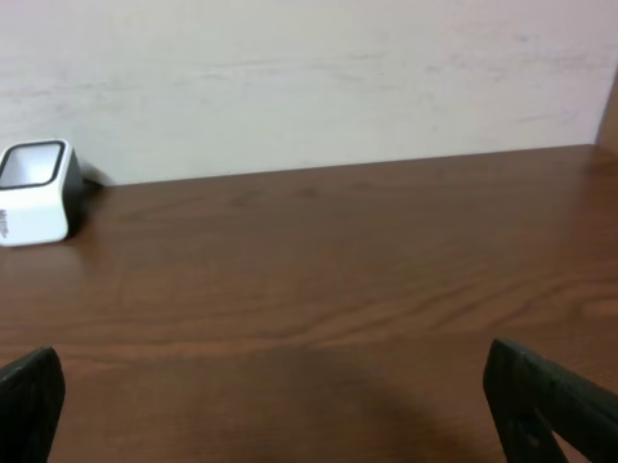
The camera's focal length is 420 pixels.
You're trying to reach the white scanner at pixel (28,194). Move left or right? left
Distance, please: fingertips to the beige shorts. not in this picture
